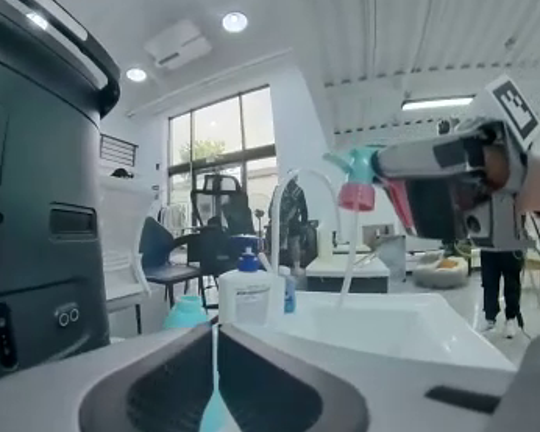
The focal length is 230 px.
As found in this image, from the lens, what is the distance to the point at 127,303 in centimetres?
82.0

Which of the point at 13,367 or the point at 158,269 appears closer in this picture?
the point at 13,367

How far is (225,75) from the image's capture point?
187.95 inches

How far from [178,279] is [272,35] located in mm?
4908

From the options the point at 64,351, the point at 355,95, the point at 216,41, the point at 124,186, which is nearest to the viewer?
the point at 64,351

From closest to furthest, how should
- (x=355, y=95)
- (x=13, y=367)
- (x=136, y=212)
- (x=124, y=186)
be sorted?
(x=13, y=367) → (x=124, y=186) → (x=136, y=212) → (x=355, y=95)

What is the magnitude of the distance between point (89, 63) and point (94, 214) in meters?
0.32

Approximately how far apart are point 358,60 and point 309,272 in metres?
2.60

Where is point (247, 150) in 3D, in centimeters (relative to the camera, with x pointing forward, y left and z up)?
(537.0, 49.3, 153.3)

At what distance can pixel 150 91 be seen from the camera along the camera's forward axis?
5.18 metres

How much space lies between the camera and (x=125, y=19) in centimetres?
303.2

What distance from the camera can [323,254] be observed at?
54.79 inches

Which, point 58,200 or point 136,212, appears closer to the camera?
point 58,200

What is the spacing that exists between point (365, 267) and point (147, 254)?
136.8 centimetres

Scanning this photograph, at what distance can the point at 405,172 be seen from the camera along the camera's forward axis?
0.18 m

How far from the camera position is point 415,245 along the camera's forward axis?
13.627 feet

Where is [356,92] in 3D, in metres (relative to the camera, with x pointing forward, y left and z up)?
(3.048, -1.244, 1.656)

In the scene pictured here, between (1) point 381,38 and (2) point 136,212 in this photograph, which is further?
(1) point 381,38

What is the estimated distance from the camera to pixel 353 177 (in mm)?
197

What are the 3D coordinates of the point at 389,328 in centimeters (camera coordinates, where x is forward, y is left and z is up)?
(55.6, -30.8, -27.5)

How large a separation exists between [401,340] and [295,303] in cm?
28.3

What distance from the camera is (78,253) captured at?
12.26 inches

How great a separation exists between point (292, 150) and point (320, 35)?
285.2 cm
